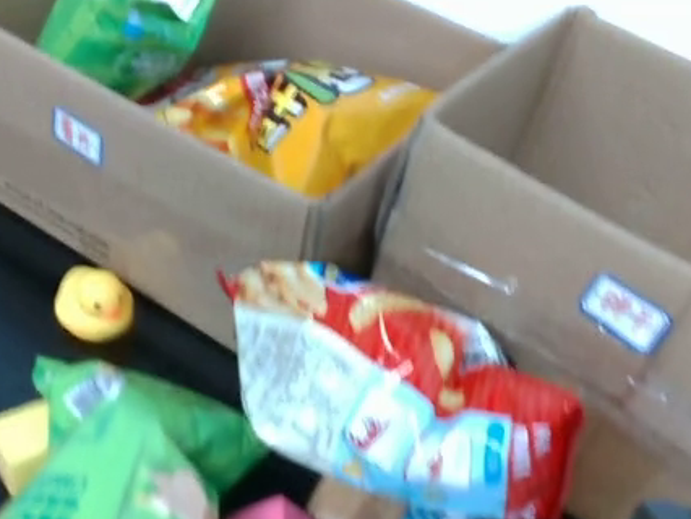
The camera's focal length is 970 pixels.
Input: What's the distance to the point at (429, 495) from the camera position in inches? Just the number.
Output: 16.2
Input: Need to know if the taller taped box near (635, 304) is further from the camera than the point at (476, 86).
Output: no
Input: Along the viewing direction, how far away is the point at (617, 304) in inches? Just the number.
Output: 16.4
